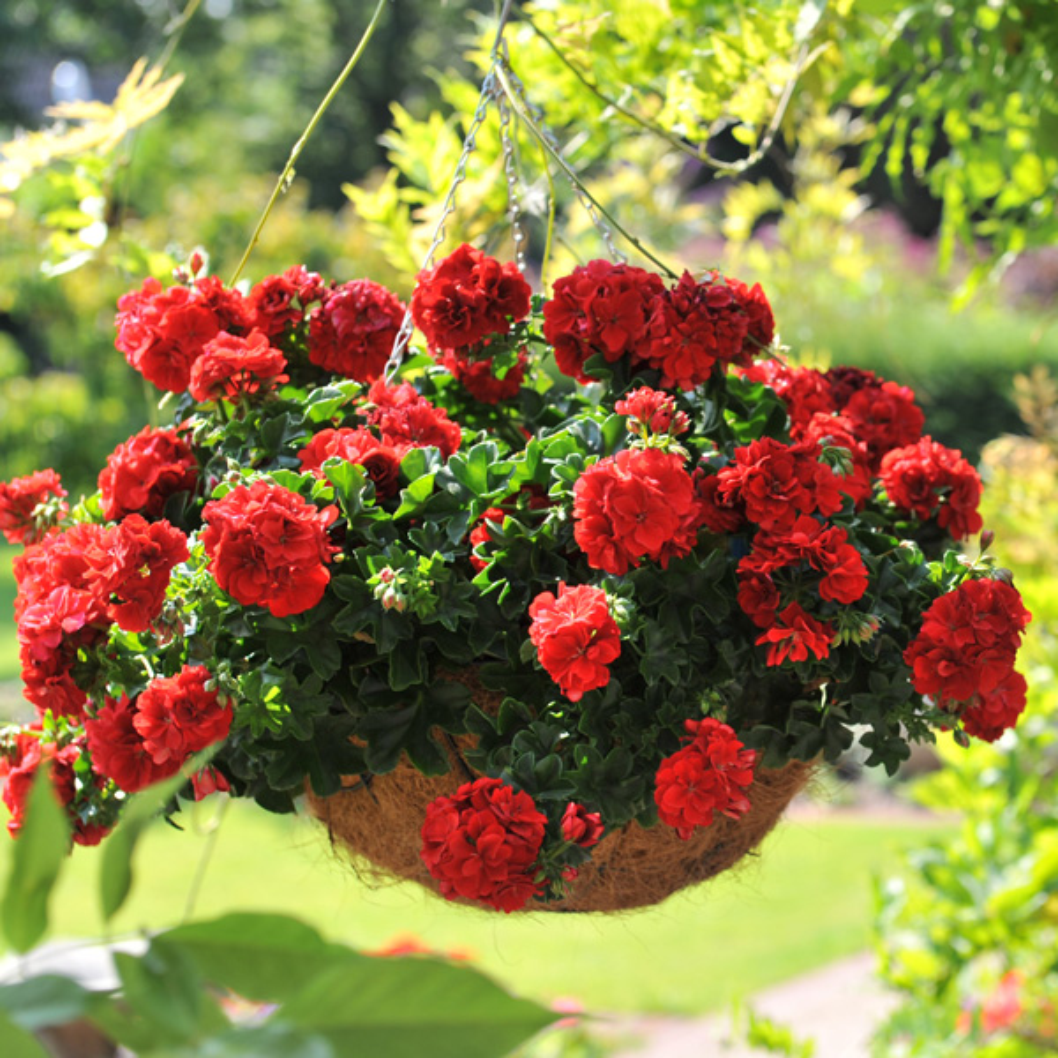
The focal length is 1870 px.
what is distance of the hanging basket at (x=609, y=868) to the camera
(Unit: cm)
115.7 cm
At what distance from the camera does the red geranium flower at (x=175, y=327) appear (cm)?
119.1 cm
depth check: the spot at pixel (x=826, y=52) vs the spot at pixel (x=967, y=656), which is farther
The spot at pixel (x=826, y=52)
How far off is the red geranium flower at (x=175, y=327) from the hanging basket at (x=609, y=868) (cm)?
43.8 cm
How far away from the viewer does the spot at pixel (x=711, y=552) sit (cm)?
109.0 cm
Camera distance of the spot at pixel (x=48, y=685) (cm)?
106.7 cm
